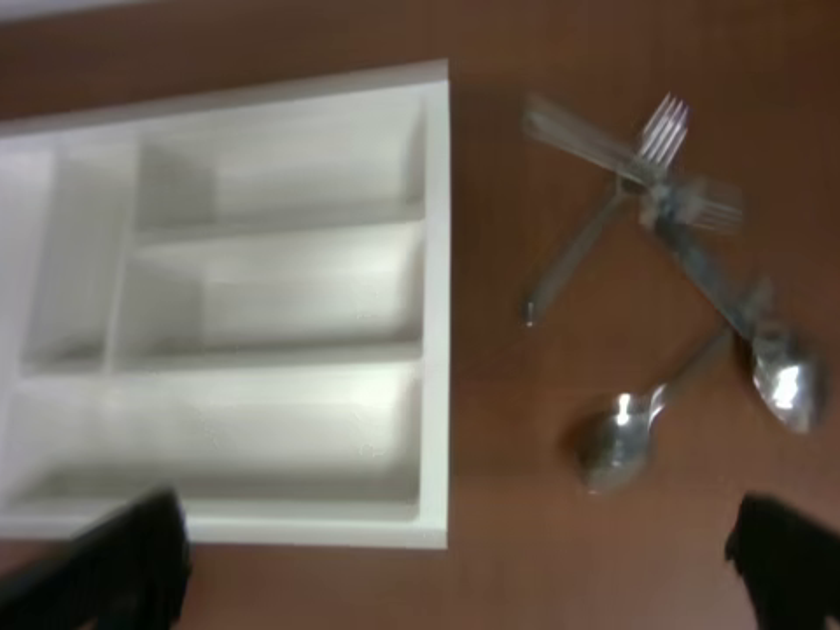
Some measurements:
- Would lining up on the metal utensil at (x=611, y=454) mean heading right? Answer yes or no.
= Yes
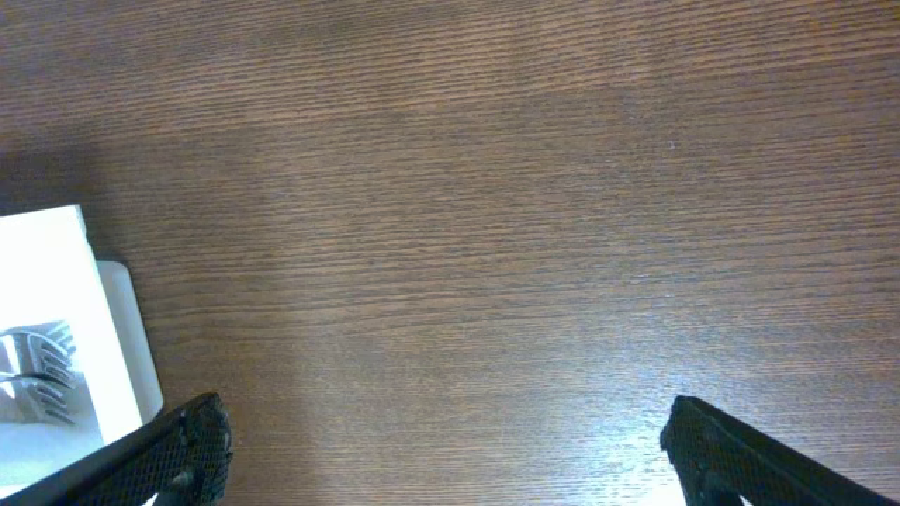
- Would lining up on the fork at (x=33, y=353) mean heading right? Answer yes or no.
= No
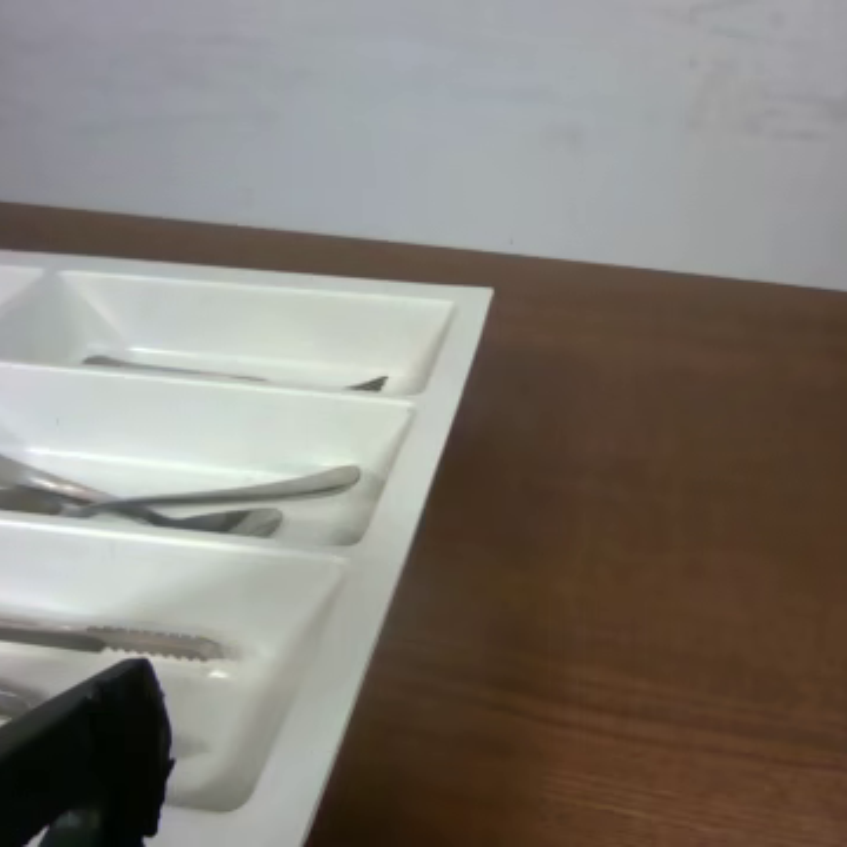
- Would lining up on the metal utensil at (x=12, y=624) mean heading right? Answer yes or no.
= No
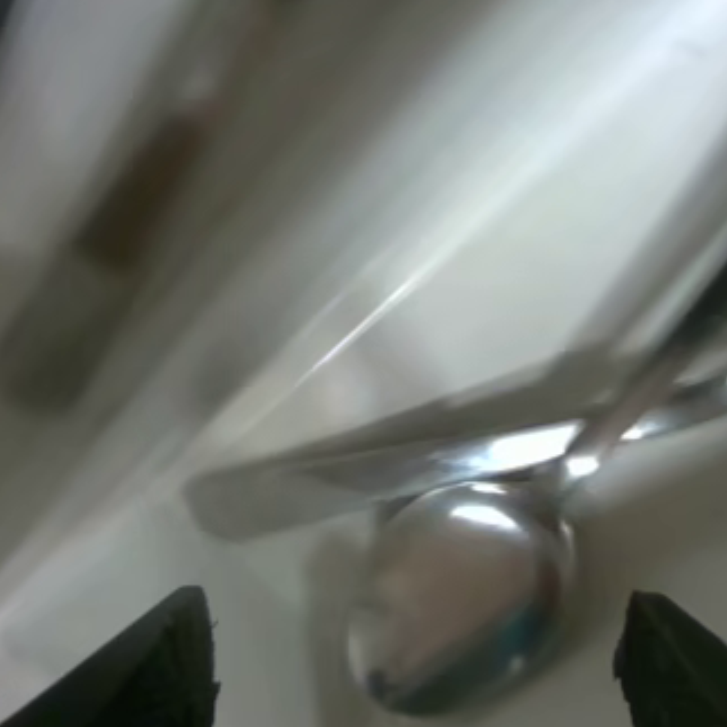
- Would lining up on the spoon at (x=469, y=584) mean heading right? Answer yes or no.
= Yes
